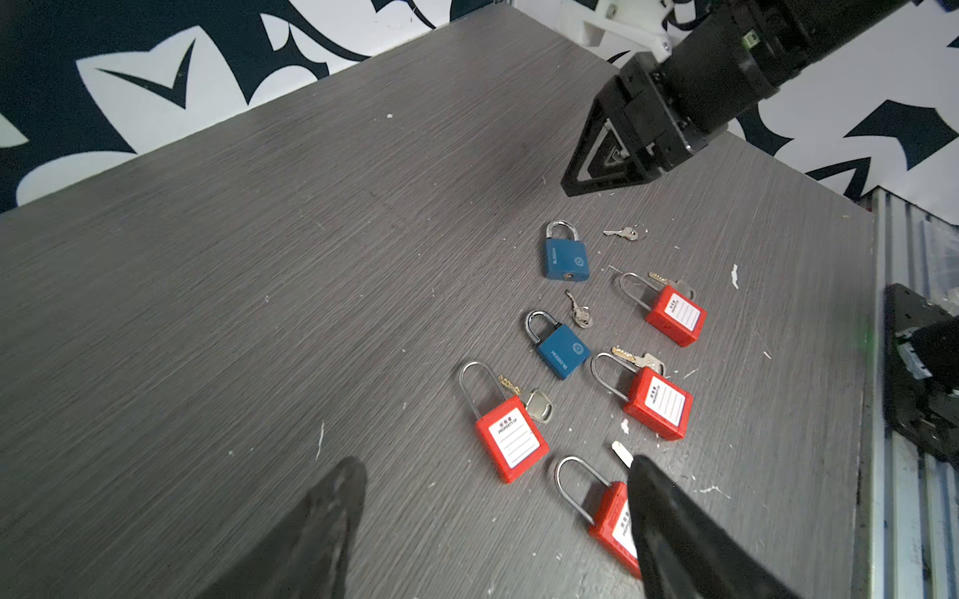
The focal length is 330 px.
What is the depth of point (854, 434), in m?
0.318
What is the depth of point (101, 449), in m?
0.221
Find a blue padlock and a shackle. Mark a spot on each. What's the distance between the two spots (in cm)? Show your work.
Blue padlock: pixel (564, 352), depth: about 29.5 cm
Shackle: pixel (571, 458), depth: about 25.5 cm
Difference across the image: about 6.9 cm
Depth difference = 29.5 - 25.5 = 4.0 cm
Total distance = sqrt(difference across the image^2 + depth difference^2) = sqrt(6.9^2 + 4.0^2) = 8.0 cm
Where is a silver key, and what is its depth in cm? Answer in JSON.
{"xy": [581, 310], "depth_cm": 33.3}
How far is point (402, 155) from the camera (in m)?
0.403
